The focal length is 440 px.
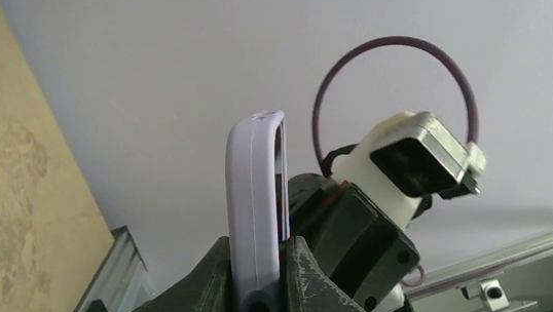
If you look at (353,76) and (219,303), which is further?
(353,76)

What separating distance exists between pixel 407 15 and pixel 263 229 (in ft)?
2.257

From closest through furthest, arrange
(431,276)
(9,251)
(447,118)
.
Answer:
1. (9,251)
2. (447,118)
3. (431,276)

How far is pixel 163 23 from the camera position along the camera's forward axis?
69.8 centimetres

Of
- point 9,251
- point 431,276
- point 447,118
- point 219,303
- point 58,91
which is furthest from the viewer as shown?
point 431,276

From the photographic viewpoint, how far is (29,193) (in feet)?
1.848

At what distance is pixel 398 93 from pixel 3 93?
0.586m

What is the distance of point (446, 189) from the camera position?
247mm

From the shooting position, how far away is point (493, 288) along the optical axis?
2.744 feet

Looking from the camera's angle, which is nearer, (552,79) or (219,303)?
(219,303)

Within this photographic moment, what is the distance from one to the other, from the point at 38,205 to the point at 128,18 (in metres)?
0.312

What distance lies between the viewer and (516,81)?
0.752 meters

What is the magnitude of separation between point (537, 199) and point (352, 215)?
74.2cm

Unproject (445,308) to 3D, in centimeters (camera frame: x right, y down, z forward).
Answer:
(34.3, 30.9, 87.4)

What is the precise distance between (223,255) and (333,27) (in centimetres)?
64.6

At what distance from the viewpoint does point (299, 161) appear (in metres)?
0.777

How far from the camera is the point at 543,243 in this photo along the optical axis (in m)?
0.834

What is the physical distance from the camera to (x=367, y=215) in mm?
243

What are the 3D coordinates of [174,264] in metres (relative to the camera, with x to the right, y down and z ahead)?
(-0.191, 0.204, 0.826)

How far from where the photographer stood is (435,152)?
0.235 m

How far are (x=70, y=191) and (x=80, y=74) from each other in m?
0.189

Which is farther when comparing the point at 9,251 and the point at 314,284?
the point at 9,251

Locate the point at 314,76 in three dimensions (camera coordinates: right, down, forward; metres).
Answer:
(0.062, -0.131, 0.734)
